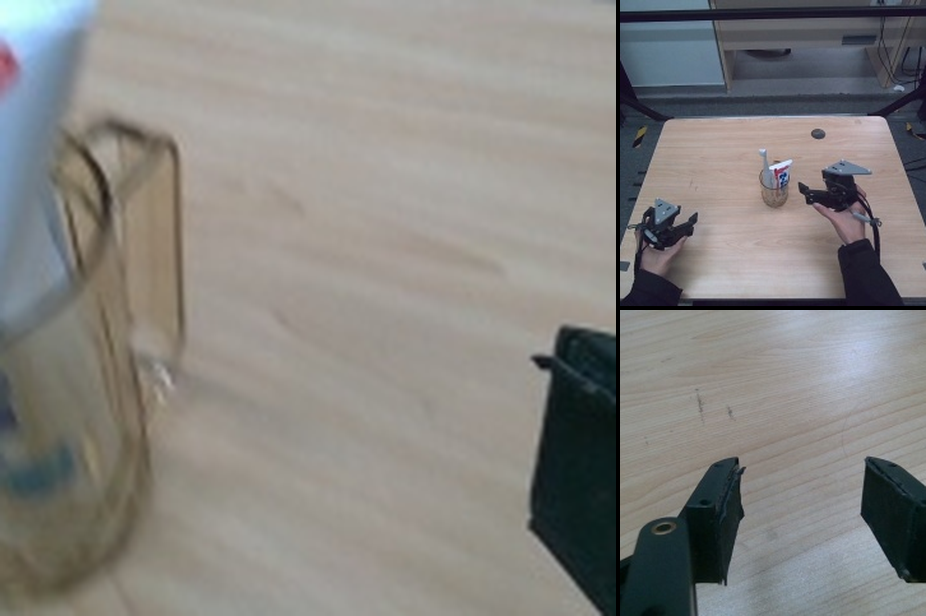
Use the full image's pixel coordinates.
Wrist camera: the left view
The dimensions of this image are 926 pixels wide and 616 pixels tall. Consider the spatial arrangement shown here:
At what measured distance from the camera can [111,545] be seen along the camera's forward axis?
0.225 m

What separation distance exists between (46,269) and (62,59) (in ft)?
0.135

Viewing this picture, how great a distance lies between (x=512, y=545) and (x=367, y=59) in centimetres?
23.2

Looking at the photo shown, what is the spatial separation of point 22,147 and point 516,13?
315mm

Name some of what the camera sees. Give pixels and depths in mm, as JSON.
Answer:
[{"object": "mug", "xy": [50, 403], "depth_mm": 181}]

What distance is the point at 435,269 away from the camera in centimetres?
30.1

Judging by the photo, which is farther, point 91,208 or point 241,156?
point 241,156

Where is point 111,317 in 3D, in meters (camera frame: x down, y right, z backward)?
(0.002, -0.044, -0.193)

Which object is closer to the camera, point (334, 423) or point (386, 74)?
point (334, 423)

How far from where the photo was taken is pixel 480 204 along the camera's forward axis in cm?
32.4

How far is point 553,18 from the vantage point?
1.349 feet

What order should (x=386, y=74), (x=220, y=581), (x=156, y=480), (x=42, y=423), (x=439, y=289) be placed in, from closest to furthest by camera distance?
(x=42, y=423) < (x=220, y=581) < (x=156, y=480) < (x=439, y=289) < (x=386, y=74)

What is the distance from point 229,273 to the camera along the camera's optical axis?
30.0cm

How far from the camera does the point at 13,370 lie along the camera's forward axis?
16.8 centimetres

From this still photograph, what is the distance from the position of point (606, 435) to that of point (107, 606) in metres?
0.163

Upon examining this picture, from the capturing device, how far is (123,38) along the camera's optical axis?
16.16 inches

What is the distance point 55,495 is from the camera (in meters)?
0.200

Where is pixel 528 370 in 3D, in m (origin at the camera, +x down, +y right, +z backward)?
(0.018, 0.063, -0.272)
